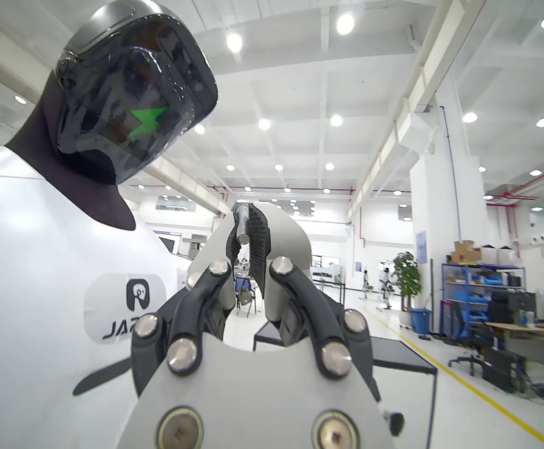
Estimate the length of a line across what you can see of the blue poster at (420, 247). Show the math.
Actual size ≈ 77.7 cm
Opposite edges: (420, 232), (422, 263)
Size in pixels = sqrt((422 - 420)^2 + (263 - 232)^2) = 31 px
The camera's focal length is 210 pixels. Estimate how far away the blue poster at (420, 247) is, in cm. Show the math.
Depth = focal length * actual size / size in pixels = 210 * 77.7 / 31 = 526.4 cm
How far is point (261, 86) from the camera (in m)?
4.884
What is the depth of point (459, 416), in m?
1.676
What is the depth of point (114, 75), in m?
0.221
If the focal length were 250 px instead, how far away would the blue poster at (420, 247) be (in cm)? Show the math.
Depth = focal length * actual size / size in pixels = 250 * 77.7 / 31 = 626.6 cm
